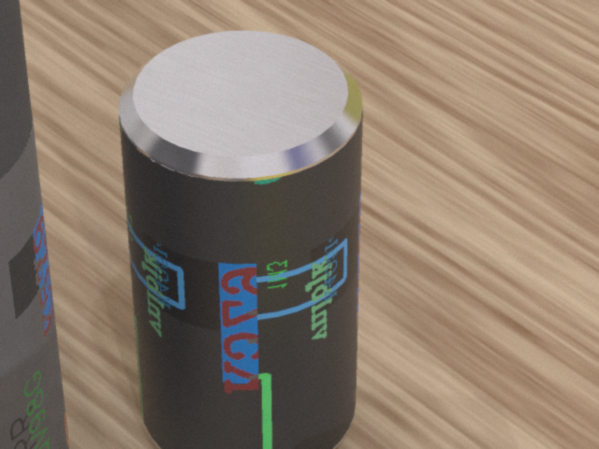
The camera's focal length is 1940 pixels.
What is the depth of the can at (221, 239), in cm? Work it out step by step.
Real span: about 6.5 cm
Endpoints: (128, 239), (359, 239)
Apparent span = 359 - 128 = 231 px
Depth = focal length * real span / apparent span = 1940 * 6.5 / 231 = 54.6 cm
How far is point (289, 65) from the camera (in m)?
0.531
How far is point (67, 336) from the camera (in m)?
0.626
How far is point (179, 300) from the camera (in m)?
0.532
